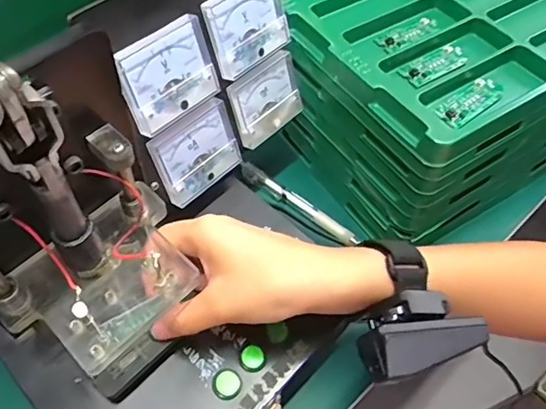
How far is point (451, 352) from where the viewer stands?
285 mm

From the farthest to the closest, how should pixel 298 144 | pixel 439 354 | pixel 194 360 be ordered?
pixel 298 144, pixel 194 360, pixel 439 354

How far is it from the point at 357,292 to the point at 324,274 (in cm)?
2.1

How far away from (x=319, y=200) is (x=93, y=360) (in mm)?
286

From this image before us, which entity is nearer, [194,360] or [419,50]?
[194,360]

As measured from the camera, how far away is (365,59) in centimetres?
37.7

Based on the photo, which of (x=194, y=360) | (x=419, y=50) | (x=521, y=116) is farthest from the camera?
(x=419, y=50)

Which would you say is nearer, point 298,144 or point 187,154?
point 187,154

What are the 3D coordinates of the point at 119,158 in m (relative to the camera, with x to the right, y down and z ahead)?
(-0.082, -0.025, 0.257)

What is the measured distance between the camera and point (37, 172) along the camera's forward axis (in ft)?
0.65

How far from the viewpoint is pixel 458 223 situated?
464 millimetres

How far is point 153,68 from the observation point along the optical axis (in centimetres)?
30.9

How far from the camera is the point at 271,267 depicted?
11.56 inches

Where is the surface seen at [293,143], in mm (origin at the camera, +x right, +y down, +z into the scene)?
(20, -62, 498)

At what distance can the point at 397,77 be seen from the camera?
0.38 meters

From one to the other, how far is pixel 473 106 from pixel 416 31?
92 millimetres

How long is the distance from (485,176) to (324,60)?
16.5 cm

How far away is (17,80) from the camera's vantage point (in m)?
0.17

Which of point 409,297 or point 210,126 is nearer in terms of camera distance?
point 409,297

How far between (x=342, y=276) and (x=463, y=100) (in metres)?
0.17

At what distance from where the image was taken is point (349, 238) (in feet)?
1.44

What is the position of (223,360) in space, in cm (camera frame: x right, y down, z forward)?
(-3.3, 10.3, 33.2)

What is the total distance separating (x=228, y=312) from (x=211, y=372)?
64 millimetres
